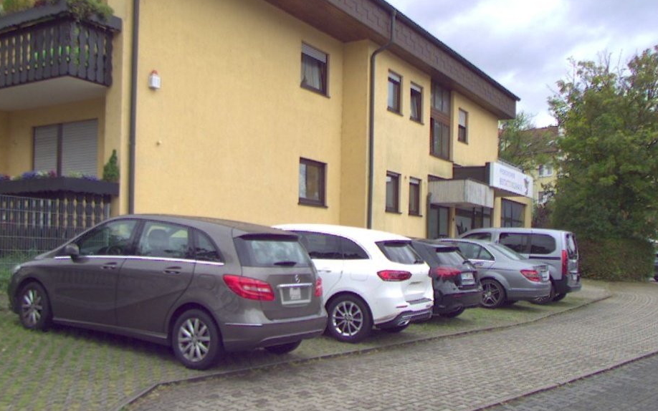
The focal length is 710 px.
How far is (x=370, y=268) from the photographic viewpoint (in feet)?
32.1

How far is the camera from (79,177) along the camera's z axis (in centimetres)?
1148

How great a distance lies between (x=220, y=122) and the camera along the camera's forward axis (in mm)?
14906

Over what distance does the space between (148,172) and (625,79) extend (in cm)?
2632

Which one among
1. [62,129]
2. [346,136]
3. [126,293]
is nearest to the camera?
[126,293]

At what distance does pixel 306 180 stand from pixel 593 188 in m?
18.3

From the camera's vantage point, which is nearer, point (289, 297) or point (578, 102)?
point (289, 297)

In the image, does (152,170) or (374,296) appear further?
(152,170)

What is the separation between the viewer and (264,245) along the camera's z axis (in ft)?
25.5

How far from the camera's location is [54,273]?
837 centimetres

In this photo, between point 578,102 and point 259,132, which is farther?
point 578,102

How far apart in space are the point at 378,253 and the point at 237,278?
3163 mm

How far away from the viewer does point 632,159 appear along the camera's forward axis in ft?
105

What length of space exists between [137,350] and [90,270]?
1.09m

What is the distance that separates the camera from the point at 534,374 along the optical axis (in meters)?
8.16

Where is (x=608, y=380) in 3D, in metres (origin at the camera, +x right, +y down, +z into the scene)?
(3.11, 1.90, 8.24)

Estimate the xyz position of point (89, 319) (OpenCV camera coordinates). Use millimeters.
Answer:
(-2818, 1294, 8088)

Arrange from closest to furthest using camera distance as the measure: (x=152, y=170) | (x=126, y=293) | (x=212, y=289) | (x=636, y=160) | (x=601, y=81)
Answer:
(x=212, y=289), (x=126, y=293), (x=152, y=170), (x=636, y=160), (x=601, y=81)

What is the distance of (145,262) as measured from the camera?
7.75 meters

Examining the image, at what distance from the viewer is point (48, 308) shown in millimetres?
8444

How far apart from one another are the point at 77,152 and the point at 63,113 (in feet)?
2.82

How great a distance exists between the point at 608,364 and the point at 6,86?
10827 mm

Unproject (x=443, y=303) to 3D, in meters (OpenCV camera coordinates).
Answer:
(1.89, 1.59, 12.10)
